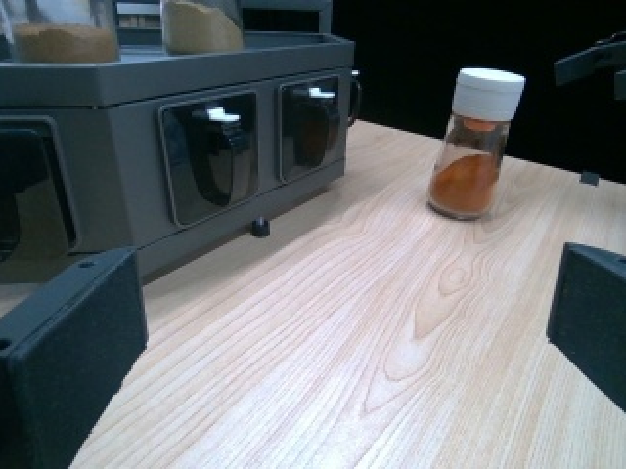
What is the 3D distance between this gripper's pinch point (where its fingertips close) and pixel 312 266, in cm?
25.0

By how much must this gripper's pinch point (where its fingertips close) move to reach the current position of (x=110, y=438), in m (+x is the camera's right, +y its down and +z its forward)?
(-0.108, 0.094, 0.094)

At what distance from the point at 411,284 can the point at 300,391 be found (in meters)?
0.148

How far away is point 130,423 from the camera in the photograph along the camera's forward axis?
0.216 m

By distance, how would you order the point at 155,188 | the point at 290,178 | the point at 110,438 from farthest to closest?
the point at 290,178, the point at 155,188, the point at 110,438

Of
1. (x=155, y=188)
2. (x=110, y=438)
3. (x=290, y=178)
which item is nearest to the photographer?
(x=110, y=438)

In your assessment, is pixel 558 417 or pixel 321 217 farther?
pixel 321 217

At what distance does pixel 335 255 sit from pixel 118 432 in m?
0.225

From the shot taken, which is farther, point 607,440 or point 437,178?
point 437,178

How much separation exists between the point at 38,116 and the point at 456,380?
29.0cm

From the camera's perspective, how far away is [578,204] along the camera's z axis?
54.8 cm

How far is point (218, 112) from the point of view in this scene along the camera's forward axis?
303 mm

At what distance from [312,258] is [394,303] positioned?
0.085m

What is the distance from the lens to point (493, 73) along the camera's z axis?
0.431 metres

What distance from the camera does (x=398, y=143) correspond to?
2.441ft

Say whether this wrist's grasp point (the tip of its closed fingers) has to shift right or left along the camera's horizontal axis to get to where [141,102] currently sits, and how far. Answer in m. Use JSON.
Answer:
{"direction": "left", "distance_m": 0.113}

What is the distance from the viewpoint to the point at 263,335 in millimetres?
282

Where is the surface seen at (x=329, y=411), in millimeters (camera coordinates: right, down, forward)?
(9, 96, 231)

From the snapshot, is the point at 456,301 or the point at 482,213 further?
the point at 482,213

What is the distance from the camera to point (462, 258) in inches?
15.45

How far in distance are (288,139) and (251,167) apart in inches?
1.98

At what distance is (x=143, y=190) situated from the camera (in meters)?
0.281

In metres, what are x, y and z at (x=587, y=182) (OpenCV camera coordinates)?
(0.402, -0.076, 0.629)

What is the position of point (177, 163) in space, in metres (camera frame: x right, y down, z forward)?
(-0.095, -0.050, 0.296)

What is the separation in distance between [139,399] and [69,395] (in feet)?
0.610

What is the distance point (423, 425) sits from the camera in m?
0.228

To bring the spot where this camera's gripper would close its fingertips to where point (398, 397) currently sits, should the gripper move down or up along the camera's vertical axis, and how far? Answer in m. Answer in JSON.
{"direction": "down", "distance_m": 0.085}
